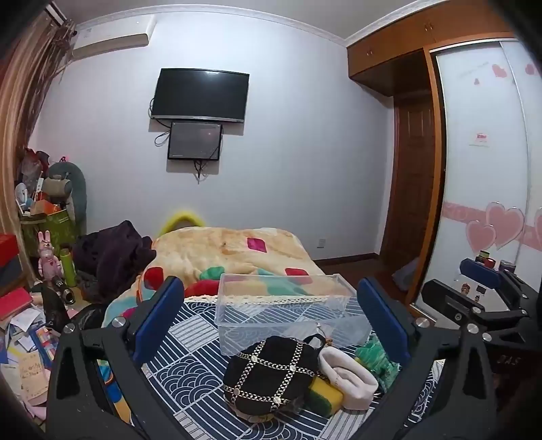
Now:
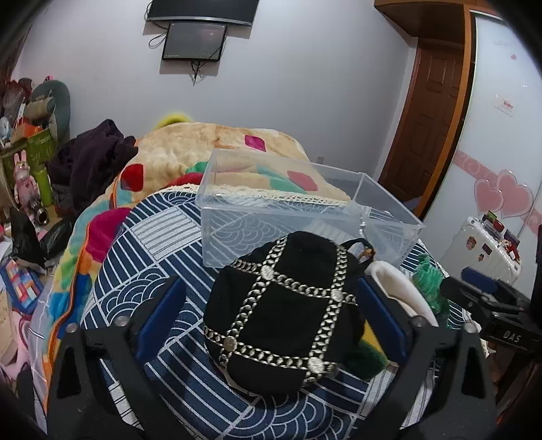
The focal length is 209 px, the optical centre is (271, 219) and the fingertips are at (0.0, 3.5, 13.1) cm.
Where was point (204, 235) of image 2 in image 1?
[220, 336]
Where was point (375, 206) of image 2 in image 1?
[352, 296]
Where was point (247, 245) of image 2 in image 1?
[249, 340]
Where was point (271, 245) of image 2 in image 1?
[257, 344]
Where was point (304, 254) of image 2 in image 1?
[274, 348]
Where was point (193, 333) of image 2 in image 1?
[217, 391]
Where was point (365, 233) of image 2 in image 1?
[325, 327]
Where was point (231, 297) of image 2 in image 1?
[236, 370]
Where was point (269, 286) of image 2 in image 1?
[255, 365]
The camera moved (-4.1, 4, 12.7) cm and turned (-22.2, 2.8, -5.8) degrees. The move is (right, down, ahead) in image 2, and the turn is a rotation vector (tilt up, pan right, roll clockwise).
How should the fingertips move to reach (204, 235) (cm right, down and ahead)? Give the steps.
Same point in image 1: (220, 336)
Lens distortion: too large to triangulate
Depth ≈ 17.0 cm
Right of the camera ≈ -5.7 cm
Down from the camera ≈ 1.4 cm
Offset = (right, down, depth) − fingertips = (-5.7, 1.4, 17.0) − (0.0, 3.5, 13.1) = (-5.7, -2.1, 3.9) cm
Would closing now pinch that exact spot? no
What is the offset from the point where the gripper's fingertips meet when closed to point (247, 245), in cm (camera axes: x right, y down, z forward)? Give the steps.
Same point in image 1: (249, 340)
Lens distortion: too large to triangulate
Depth ≈ 18.2 cm
Right of the camera = (x − centre x) × depth / focal length = (247 − 271) × 18.2 / 209 = -2.1 cm
Down from the camera = (y − centre y) × depth / focal length = (245 − 219) × 18.2 / 209 = 2.3 cm
Offset = (right, down, depth) − fingertips = (-2.1, 2.3, 18.2) − (0.0, 3.5, 13.1) = (-2.1, -1.2, 5.1) cm
Would closing now pinch that exact spot? no
